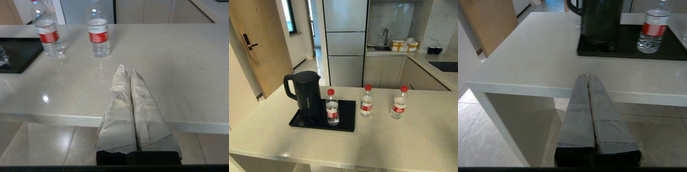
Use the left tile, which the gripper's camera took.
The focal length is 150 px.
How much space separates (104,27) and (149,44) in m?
0.210

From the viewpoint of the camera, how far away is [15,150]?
119.2cm

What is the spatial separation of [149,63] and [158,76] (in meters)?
0.072

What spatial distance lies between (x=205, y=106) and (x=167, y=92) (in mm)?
94

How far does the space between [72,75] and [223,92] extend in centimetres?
42.3

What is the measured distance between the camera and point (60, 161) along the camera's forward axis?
1110mm

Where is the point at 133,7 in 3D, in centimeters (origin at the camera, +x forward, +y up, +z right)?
(183.4, 93.2, 23.2)

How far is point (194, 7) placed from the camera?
3.907 ft

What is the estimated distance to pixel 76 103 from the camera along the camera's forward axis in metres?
0.390

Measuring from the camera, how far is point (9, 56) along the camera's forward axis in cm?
58.3

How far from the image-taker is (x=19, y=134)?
129.9cm

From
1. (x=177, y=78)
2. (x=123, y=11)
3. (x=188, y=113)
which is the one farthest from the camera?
(x=123, y=11)

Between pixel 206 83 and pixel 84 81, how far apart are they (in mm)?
344

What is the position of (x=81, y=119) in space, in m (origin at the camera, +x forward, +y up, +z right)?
(0.362, -0.078, -0.077)

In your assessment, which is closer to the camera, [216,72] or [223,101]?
[223,101]

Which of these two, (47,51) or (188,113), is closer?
(188,113)

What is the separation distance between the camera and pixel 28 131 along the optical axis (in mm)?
1310

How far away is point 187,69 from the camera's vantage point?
0.473m

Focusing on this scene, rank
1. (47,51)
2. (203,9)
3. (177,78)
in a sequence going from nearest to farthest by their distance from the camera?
(177,78) → (47,51) → (203,9)

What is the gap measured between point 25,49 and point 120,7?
1534mm

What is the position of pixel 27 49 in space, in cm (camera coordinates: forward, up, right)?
(62.2, 14.9, -35.2)

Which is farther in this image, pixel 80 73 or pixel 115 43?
pixel 115 43

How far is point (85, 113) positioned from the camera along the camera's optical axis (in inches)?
14.34
